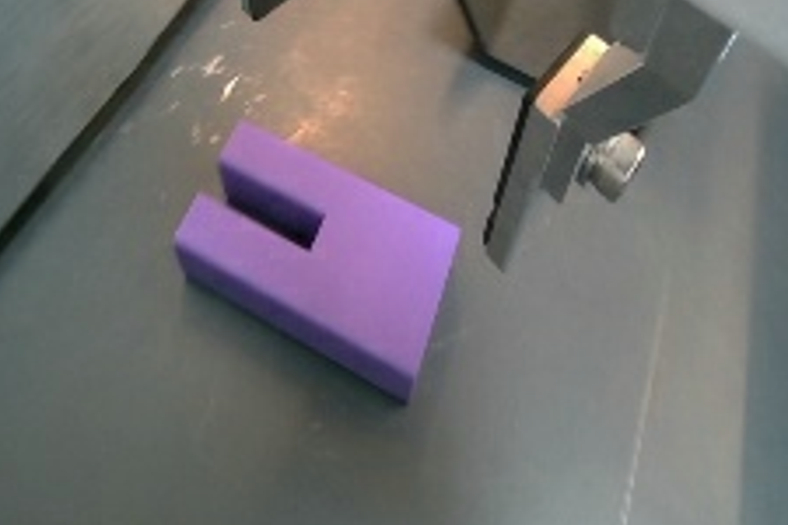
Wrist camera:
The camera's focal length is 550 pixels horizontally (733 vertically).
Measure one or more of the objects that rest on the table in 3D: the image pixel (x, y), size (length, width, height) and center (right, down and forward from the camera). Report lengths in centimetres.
- purple plastic block: [348, 267]; [9.9, 5.4, 2.0]; [-3.0, -0.7, 21.8] cm

